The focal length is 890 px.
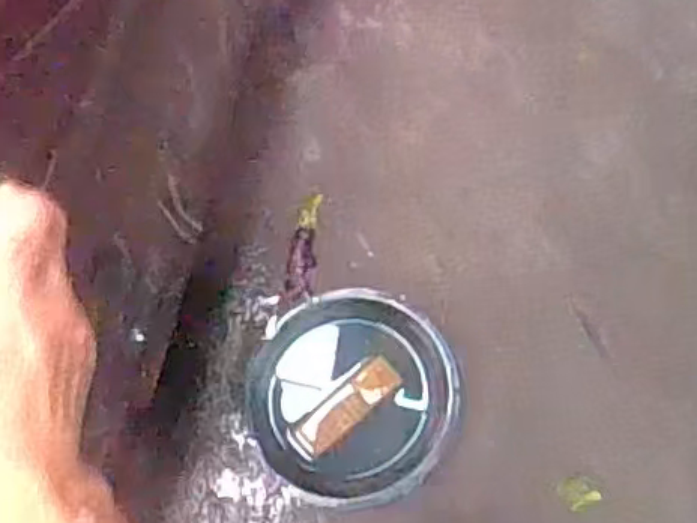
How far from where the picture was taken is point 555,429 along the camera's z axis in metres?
1.310

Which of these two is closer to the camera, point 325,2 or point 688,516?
point 688,516

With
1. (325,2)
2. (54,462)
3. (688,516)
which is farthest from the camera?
(325,2)

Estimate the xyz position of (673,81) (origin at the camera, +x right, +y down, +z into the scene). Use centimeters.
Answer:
(50.0, -27.6, 137.9)

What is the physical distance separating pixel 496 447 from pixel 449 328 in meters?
0.187

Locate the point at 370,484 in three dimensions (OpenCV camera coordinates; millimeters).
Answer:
(27, 274, 1094)

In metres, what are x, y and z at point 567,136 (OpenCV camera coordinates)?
(0.357, -0.205, 1.461)

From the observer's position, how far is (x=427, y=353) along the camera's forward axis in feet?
3.730

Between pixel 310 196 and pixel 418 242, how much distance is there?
7.05 inches

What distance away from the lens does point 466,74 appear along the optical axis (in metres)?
1.361

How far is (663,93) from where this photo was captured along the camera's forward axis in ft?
4.558

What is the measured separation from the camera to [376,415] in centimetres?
121.5

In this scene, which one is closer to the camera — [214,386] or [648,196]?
[214,386]

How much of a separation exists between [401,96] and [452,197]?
6.84 inches

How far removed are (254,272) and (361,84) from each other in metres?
0.332

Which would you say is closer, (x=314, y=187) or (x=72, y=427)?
(x=72, y=427)

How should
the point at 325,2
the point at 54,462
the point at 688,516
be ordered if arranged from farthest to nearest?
the point at 325,2
the point at 688,516
the point at 54,462

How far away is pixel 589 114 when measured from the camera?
56.62 inches

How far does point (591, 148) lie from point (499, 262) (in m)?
0.287

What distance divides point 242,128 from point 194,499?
0.550 meters

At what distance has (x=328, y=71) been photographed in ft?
4.508

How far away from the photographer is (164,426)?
1.270 metres

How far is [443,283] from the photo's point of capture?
134.0 cm
